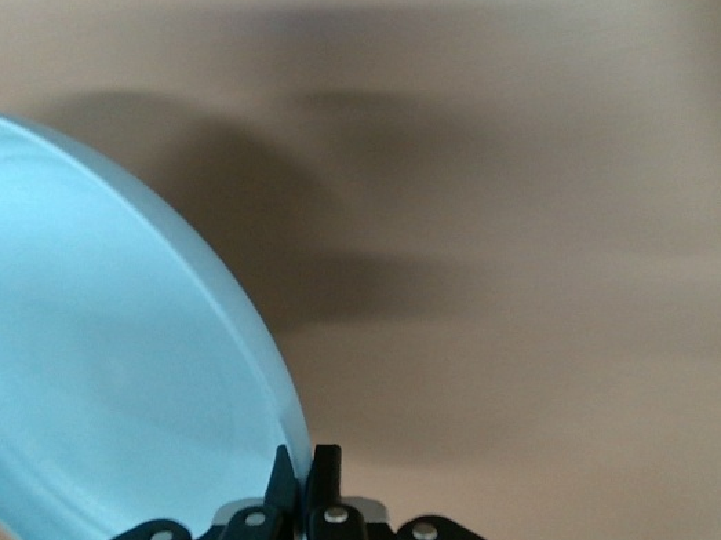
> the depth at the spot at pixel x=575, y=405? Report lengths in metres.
0.273 m.
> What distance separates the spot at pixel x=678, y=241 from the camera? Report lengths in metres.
0.230 m.
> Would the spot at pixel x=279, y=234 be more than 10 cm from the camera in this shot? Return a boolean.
True
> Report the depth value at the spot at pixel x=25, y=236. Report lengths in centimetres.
16.4 cm.
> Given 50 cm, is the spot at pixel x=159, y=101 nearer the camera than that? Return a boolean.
True
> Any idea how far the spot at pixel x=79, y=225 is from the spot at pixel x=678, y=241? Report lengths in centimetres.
23.2 cm.
